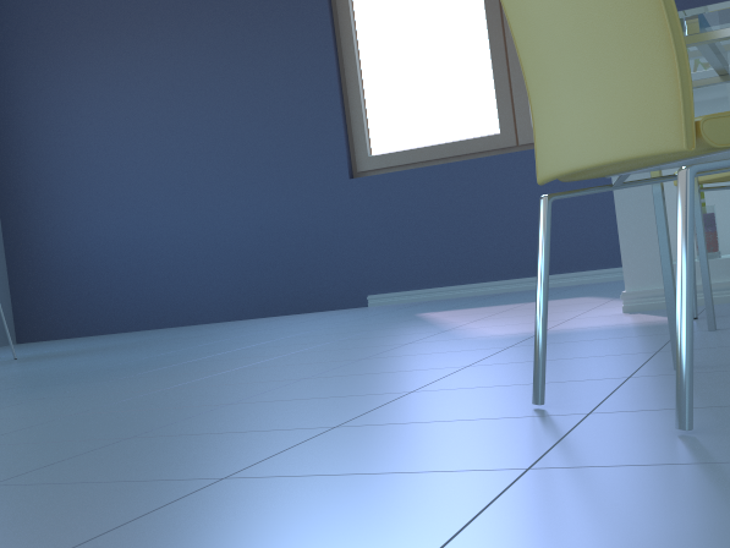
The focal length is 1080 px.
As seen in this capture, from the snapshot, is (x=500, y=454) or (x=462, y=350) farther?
(x=462, y=350)

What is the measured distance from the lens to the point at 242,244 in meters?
6.28

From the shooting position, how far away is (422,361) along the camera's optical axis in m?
2.56

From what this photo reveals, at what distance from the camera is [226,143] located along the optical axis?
628 cm

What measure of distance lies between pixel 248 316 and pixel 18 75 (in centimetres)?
222

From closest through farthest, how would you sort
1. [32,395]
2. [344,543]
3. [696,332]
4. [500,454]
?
[344,543] → [500,454] → [696,332] → [32,395]

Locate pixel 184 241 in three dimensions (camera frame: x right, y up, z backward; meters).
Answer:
(-1.08, 0.19, -6.43)

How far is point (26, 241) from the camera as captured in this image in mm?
6872

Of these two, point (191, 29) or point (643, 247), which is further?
point (191, 29)

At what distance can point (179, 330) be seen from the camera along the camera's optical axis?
5.93 m

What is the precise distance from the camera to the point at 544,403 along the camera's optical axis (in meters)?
1.68

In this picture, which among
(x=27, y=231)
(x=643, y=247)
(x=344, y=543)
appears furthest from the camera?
(x=27, y=231)

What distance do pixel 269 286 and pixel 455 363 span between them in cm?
389

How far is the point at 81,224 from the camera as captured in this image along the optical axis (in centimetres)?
670

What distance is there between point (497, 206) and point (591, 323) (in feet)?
8.81

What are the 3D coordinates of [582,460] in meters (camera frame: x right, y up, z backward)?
(0.24, -0.21, -1.22)

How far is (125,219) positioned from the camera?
259 inches

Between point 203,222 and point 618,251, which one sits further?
point 203,222

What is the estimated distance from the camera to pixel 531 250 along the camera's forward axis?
565cm

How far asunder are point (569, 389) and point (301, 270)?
14.5ft

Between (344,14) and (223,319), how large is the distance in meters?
1.88

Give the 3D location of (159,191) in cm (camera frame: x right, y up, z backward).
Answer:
(-124, 50, -647)

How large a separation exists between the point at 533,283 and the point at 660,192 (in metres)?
3.79
